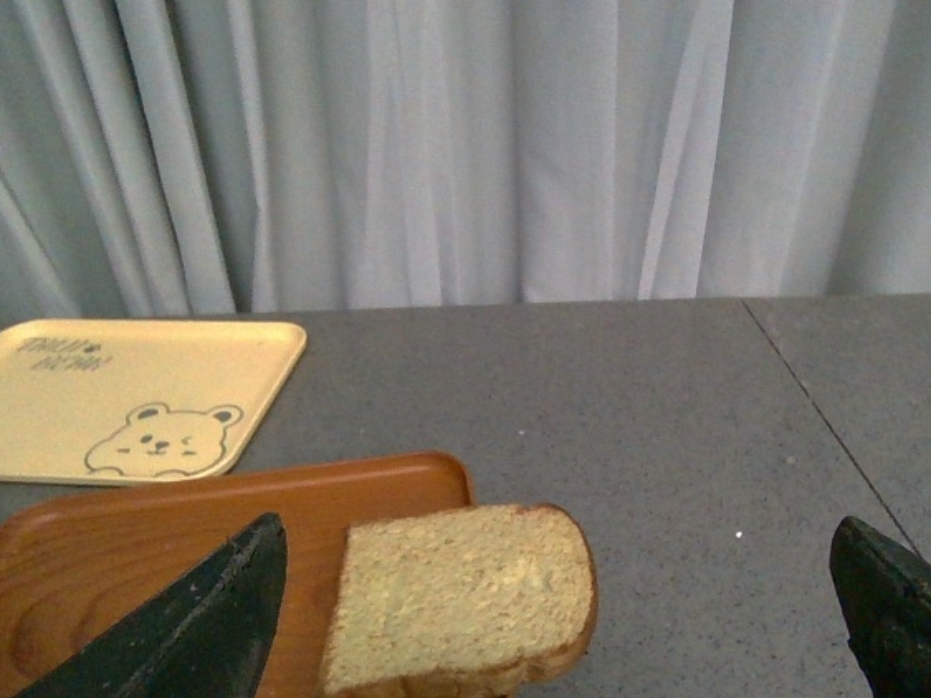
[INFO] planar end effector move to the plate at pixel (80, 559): 27.6 cm to the left; 23.0 cm down
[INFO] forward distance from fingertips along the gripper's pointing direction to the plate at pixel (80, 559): 22.4 cm
